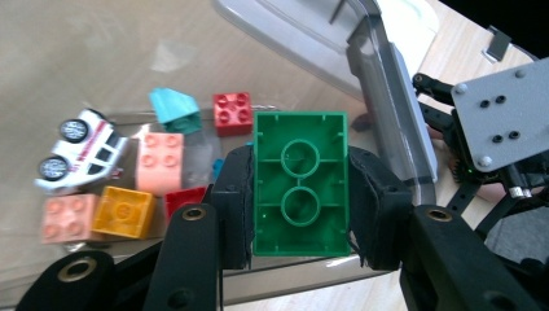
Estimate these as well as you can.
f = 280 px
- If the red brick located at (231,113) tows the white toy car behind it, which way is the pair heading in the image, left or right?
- Right.
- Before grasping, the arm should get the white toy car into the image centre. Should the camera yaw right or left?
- Left.
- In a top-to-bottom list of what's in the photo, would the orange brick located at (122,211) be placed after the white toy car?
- Yes.
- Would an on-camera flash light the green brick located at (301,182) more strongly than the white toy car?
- Yes.
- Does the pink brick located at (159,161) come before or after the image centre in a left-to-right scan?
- Before.
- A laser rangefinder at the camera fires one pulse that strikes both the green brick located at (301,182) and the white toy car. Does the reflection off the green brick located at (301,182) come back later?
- No.
